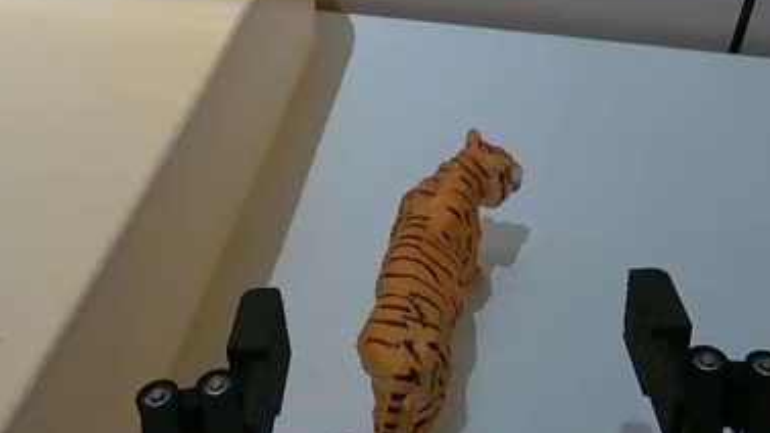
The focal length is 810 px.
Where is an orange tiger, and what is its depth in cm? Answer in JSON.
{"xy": [429, 286], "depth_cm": 21.0}
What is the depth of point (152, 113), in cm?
33.0
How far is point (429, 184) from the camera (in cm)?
23.5
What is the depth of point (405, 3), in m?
0.385
